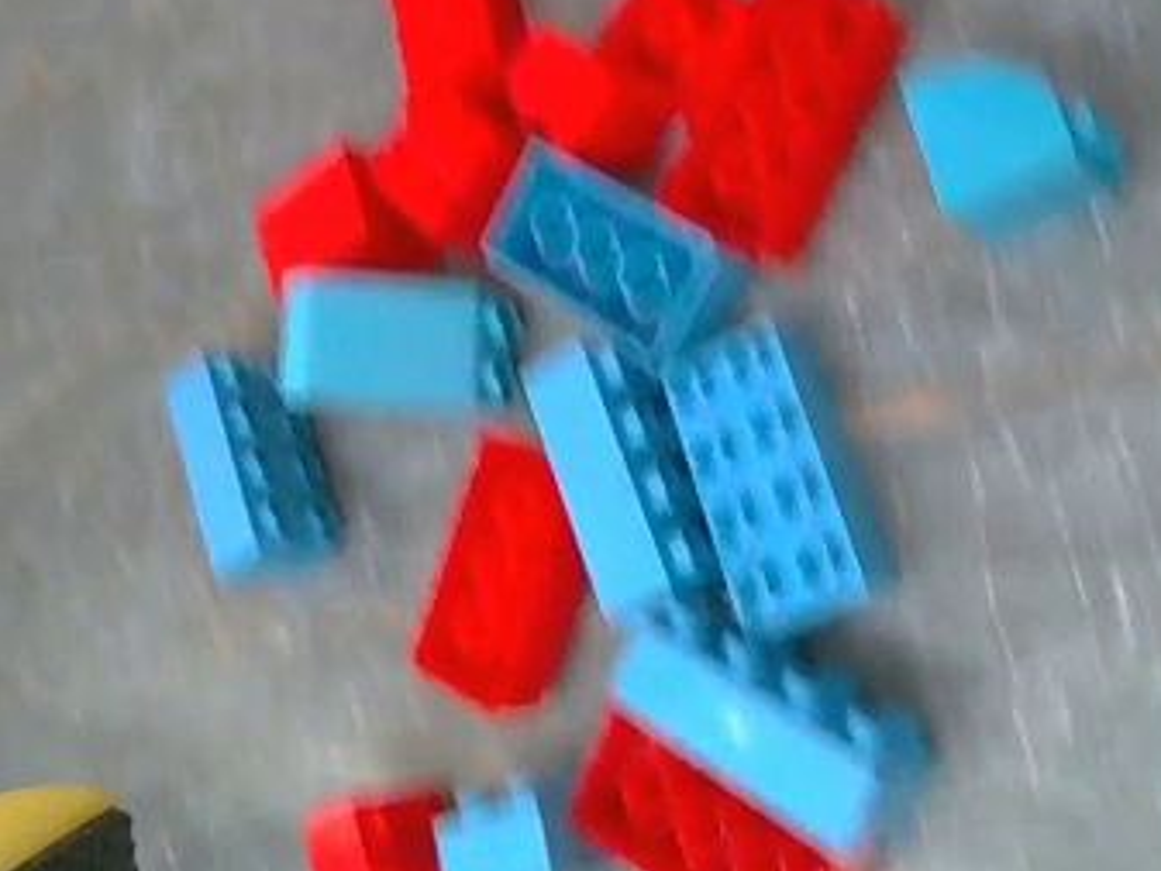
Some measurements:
Q1. If the light blue brick at 391,342 were shoved straight toward the light blue lego at 573,239, which way would it slide in the camera's view, right or left?
A. right
B. left
A1. A. right

Q2. Compared with the right side of the image, does the left side show less or more of the light blue brick at 391,342?
A. more
B. less
A2. A. more

